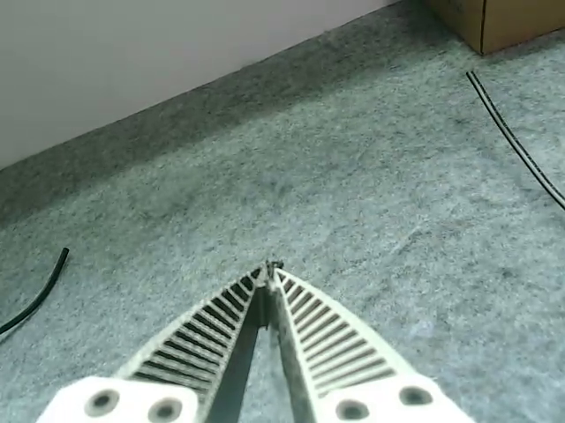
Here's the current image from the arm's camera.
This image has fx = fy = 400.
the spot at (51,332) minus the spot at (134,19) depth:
-11.1 centimetres
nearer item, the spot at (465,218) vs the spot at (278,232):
the spot at (465,218)
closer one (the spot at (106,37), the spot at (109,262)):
the spot at (109,262)
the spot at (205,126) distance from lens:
38.4 centimetres
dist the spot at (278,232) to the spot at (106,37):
27.6 centimetres
